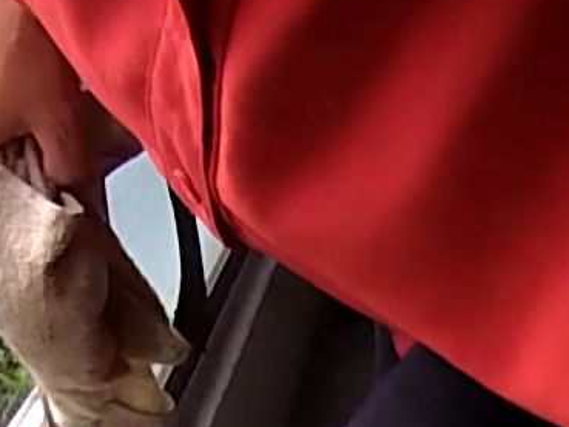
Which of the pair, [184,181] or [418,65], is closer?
[418,65]

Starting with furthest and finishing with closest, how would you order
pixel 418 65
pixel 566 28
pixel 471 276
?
pixel 471 276
pixel 418 65
pixel 566 28

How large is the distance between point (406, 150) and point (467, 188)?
15mm

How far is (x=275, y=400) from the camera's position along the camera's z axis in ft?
4.568

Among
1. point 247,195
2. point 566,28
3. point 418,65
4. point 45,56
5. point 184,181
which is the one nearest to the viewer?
point 566,28

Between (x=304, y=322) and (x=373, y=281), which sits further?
(x=304, y=322)

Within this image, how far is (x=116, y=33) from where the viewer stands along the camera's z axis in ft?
0.805

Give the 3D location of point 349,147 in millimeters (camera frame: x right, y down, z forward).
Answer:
(14, -15, 196)

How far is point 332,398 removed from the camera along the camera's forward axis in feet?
4.587

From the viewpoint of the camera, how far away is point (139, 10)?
23.3 cm

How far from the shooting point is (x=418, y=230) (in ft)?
0.659

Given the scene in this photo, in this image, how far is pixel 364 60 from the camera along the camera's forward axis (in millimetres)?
182

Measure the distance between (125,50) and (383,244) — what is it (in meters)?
0.092

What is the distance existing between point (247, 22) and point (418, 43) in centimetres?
4.1

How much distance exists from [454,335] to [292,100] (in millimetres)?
70

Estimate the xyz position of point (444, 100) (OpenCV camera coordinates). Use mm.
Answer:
(32, -22, 177)

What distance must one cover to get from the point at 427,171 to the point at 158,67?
8.4cm

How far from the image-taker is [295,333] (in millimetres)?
1471

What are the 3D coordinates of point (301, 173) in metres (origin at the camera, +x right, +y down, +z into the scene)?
(0.004, -0.009, 0.208)

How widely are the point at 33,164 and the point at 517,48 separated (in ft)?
1.131

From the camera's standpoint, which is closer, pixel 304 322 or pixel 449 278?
pixel 449 278

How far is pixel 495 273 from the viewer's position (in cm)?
19.8

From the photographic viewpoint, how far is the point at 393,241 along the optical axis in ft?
0.679
